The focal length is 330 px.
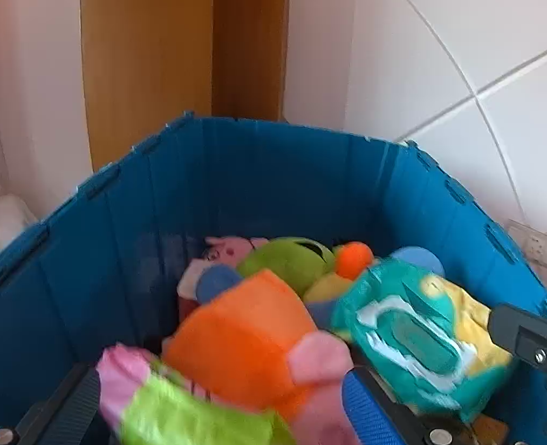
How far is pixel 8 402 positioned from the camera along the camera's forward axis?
0.416 ft

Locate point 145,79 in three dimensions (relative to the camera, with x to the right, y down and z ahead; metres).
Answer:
(-0.236, -0.291, 0.578)

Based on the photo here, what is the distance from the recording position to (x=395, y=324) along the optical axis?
8.78 inches

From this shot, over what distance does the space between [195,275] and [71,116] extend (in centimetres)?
73.4

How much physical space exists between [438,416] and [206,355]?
160mm

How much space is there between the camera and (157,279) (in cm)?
38.4

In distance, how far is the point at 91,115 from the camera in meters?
0.628

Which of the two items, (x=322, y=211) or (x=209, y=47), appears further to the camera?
(x=322, y=211)

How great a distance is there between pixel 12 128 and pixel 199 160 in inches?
33.32

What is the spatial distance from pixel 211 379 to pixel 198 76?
531 mm

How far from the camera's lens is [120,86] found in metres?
0.591

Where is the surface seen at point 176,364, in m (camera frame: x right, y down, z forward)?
(-0.066, 0.098, 0.208)

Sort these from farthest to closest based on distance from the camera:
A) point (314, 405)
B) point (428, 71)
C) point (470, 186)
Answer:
point (470, 186), point (428, 71), point (314, 405)

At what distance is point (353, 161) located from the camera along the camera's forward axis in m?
0.580

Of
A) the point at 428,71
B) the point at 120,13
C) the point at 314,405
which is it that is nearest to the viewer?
the point at 314,405

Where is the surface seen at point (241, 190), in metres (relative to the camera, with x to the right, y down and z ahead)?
(-0.059, -0.060, 0.618)

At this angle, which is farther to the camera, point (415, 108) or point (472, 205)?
point (415, 108)

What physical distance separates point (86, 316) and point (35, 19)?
1008 millimetres

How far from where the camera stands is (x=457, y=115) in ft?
2.102

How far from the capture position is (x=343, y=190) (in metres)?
0.605

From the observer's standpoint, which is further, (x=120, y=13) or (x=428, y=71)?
(x=428, y=71)

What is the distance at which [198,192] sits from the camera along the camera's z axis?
56.0 centimetres

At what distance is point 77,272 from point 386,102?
0.672m
